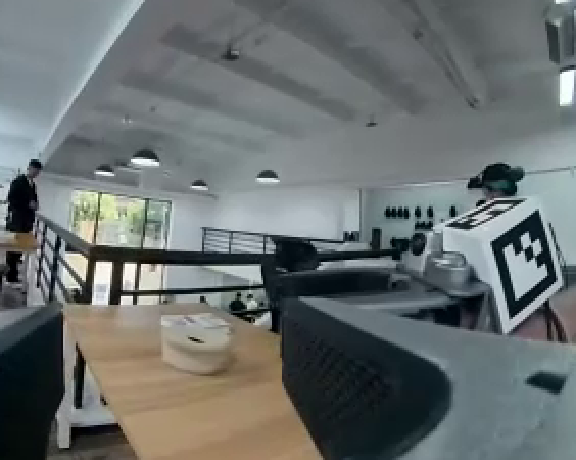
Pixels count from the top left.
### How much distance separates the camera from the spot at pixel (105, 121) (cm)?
550.6

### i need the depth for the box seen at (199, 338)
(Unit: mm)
962

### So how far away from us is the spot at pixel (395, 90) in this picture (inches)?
202.6

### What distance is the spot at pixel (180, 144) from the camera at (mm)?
6804

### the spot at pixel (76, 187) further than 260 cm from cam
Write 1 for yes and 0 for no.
1

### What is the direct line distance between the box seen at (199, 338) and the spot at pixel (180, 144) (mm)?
6666

